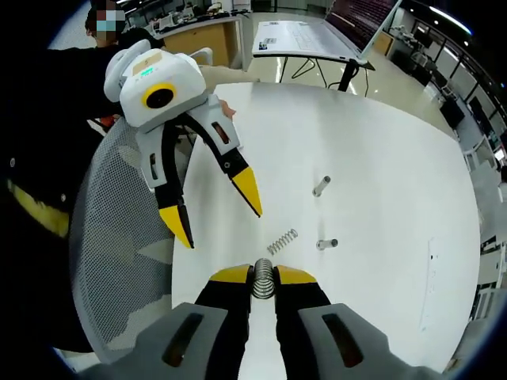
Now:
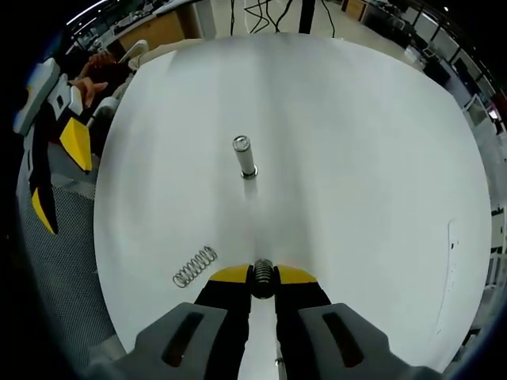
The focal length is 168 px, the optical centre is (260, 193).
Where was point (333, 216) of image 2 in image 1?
[355, 222]
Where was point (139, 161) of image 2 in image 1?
hidden
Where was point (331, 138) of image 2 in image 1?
[358, 179]
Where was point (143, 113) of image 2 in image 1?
[237, 135]
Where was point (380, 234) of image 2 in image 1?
[379, 236]
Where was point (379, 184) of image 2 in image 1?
[381, 209]
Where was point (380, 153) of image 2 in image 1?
[384, 191]
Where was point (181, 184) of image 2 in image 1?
[276, 193]
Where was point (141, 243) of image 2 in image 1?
[239, 225]
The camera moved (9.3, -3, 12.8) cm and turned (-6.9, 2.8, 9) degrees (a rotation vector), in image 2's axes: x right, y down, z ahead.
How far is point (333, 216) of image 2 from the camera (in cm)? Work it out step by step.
In image 1: (355, 222)
Lens distortion: too large to triangulate
Depth ≈ 15.2 cm
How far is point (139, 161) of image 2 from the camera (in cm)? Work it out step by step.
In image 1: hidden, so can't triangulate
Depth ≈ 17.1 cm
